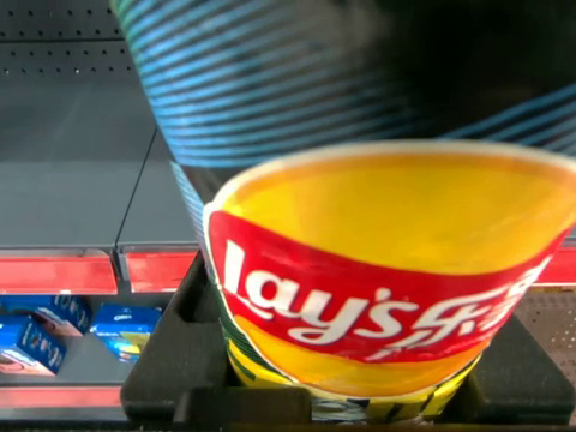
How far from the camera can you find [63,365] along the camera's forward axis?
75.0 centimetres

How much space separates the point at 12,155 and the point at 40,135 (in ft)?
0.134

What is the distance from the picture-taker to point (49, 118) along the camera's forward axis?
0.519 meters

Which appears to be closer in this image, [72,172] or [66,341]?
[72,172]

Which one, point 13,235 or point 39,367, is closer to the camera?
point 13,235

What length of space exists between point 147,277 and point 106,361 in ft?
1.534

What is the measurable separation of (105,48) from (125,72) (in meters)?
0.039

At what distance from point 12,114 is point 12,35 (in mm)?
106

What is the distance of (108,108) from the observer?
20.76 inches

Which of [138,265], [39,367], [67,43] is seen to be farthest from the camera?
[39,367]

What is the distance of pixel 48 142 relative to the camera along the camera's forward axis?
487mm

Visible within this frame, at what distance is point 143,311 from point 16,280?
276mm

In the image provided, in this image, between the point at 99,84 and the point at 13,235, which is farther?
the point at 99,84

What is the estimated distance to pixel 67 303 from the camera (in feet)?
2.415

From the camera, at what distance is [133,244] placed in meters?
0.386

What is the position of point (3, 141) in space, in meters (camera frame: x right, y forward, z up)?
(-0.351, 0.490, 0.092)

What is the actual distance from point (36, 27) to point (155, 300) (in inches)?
17.56

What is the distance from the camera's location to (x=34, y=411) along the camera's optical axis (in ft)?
2.491

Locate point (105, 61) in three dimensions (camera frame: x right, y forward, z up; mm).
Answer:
(-255, 553, 216)

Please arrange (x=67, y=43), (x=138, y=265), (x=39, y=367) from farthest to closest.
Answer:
(x=39, y=367) > (x=67, y=43) > (x=138, y=265)

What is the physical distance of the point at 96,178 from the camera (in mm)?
445

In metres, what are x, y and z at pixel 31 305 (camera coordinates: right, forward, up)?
(-0.454, 0.706, -0.158)

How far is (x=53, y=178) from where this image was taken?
0.446 meters
